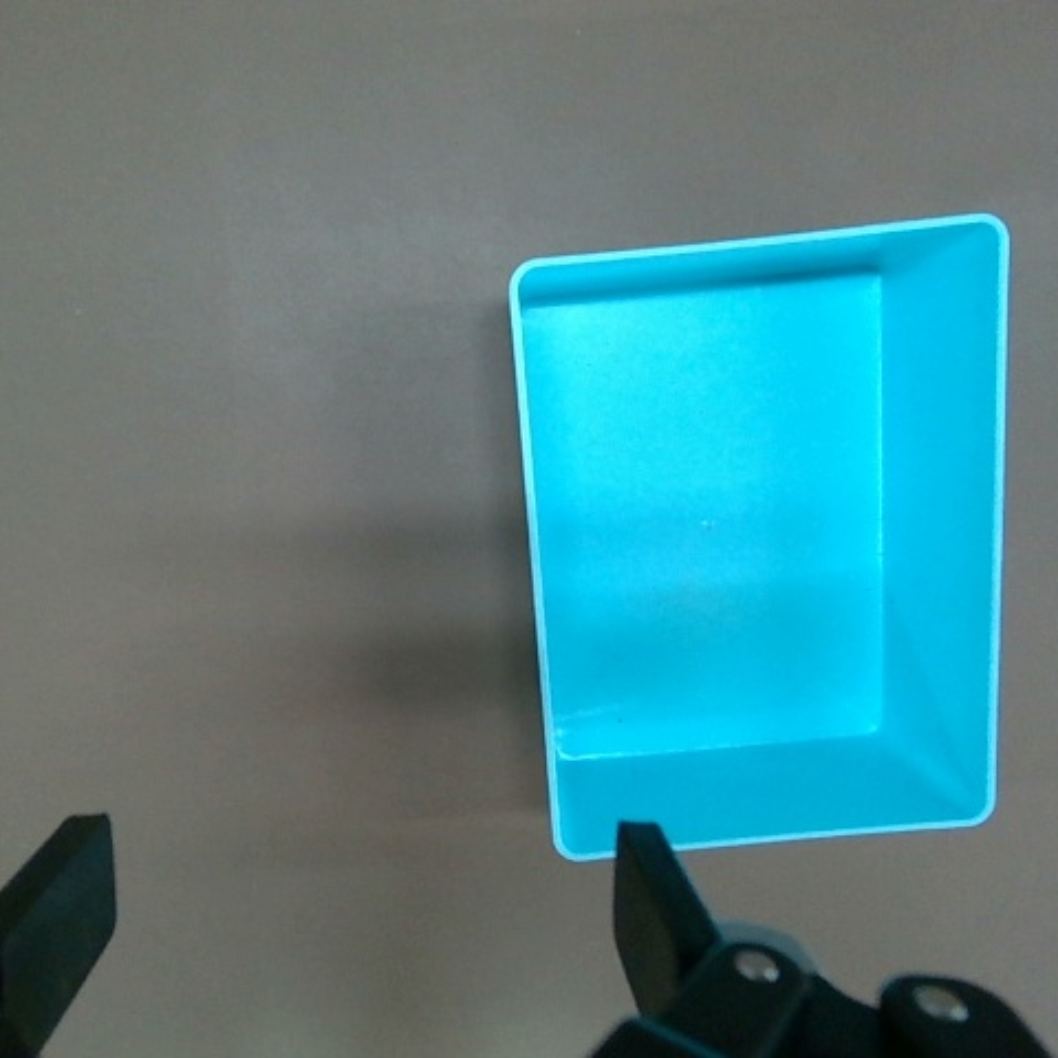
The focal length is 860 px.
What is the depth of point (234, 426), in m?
0.526
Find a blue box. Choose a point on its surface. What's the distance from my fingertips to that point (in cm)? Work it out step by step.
Where the fingertips would meet: pixel (372, 843), depth: about 16.4 cm
Blue box: pixel (763, 419), depth: about 52.0 cm
Forward = object depth - fingertip depth = 52.0 - 16.4 = 35.6 cm
Right of the fingertips: about 21.6 cm
Down from the fingertips: about -12.9 cm
Distance = sqrt(forward^2 + right^2 + down^2) = sqrt(35.6^2 + 21.6^2 + (-12.9)^2) = 43.6 cm
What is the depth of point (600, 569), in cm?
53.9
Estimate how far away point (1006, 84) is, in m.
0.485
